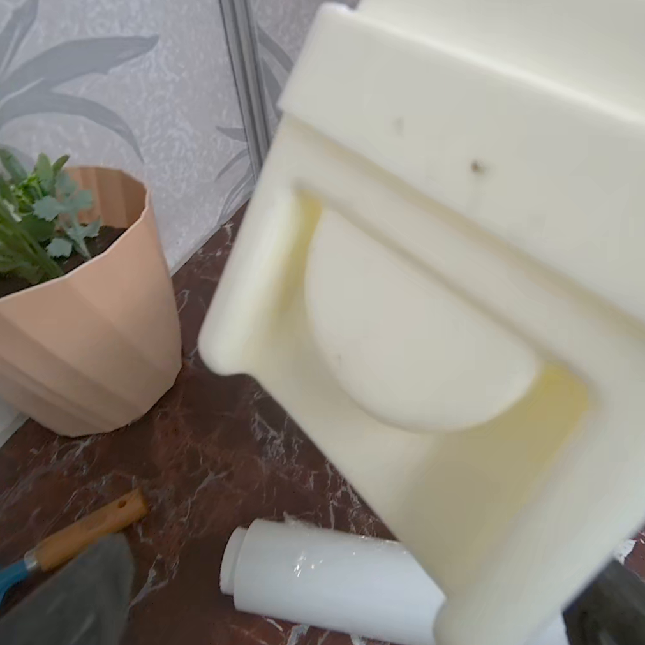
How far ahead of your fingertips is the wooden handle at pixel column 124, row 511, counting only the way the gripper faces?
Answer:
18.1 cm
Identify whether the wooden handle is left or right of the gripper in the image.
Answer:
Left
Using the camera on my hand, how far up or down is the translucent white plastic wrap roll from where I point?
Answer:
Down 18.5 cm
How far to the left or right of where the gripper is pointing is the translucent white plastic wrap roll?
Answer:
Left 1.1 cm
